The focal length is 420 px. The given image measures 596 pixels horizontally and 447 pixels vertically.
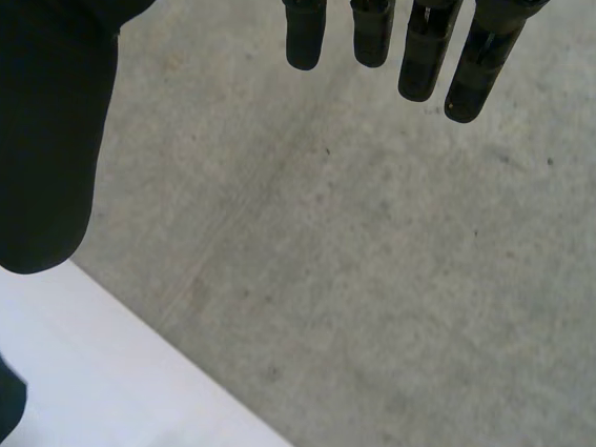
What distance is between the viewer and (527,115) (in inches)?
24.93

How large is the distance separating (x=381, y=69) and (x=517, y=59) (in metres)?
0.208

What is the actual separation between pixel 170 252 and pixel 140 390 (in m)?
0.239

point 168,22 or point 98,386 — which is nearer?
point 98,386

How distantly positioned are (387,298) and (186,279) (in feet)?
1.120

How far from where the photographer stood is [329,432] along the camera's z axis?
67.0 cm

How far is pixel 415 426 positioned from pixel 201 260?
43.5 centimetres

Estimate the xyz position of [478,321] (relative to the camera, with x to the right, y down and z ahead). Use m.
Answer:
(0.275, 0.148, 0.636)

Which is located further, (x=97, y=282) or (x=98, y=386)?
(x=97, y=282)

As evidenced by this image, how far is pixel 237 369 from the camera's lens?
2.296 feet

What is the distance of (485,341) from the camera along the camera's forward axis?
0.634 meters

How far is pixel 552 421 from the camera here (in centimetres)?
61.5

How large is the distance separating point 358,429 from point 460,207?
38.4cm

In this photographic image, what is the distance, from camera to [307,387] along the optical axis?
0.679 metres

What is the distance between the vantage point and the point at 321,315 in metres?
0.679

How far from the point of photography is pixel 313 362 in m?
0.679

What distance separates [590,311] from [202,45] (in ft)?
2.479

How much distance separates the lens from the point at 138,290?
736 mm

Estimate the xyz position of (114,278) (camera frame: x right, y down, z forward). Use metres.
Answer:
(-0.333, 0.099, 0.745)

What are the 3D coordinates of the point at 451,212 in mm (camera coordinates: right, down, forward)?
(239, -17, 648)
